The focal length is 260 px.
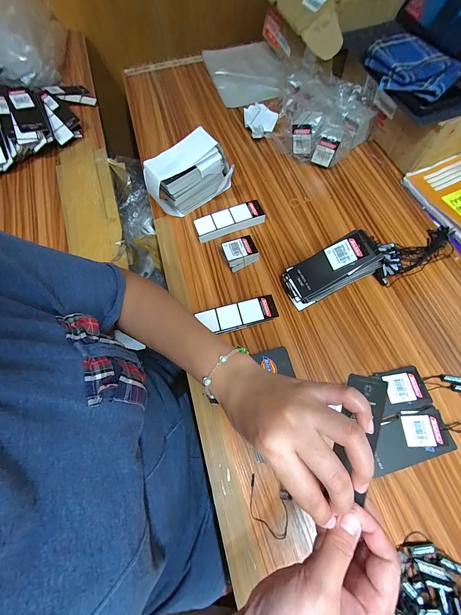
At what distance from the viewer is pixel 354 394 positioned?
0.180 m

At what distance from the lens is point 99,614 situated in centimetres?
16.3

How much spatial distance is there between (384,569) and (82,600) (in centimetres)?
19.2

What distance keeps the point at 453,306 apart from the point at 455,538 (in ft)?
0.952

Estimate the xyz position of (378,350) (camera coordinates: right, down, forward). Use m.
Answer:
(0.212, 0.061, 0.375)

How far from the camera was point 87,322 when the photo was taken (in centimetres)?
22.6

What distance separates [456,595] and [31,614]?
382 millimetres

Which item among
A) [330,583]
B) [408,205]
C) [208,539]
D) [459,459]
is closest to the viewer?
[330,583]

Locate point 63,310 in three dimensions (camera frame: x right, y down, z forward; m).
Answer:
(-0.149, 0.002, 0.234)

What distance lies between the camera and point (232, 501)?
12.45 inches

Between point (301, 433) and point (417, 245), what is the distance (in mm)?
416

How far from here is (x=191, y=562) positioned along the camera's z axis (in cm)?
36.5

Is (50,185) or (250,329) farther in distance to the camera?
(50,185)

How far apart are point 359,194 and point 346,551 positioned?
520 mm

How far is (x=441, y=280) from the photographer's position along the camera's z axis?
0.412 meters

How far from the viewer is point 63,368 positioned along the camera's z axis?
190mm

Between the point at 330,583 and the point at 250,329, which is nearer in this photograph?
the point at 330,583

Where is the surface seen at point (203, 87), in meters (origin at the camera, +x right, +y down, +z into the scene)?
(-0.060, -0.490, 0.584)

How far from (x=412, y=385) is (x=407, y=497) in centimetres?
13.0

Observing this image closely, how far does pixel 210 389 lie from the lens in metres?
0.246

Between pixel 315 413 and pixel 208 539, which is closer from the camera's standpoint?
pixel 315 413

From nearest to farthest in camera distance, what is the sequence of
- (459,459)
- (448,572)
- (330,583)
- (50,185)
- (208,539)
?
(330,583), (448,572), (459,459), (208,539), (50,185)

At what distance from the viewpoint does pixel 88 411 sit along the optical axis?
198 millimetres
